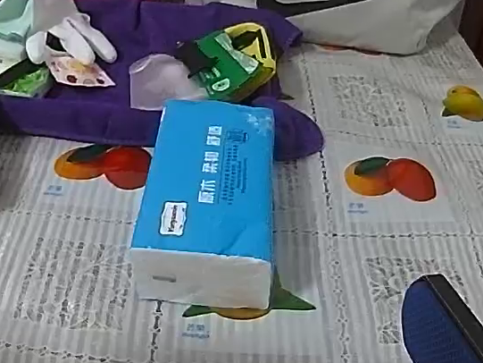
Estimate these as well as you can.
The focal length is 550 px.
[request] Report the depth value at the blue tissue pack. Report lengths in millimetres.
[reply] 354 mm
[request] What gripper opening do I need for the blue tissue pack in millimetres?
[reply] 87 mm
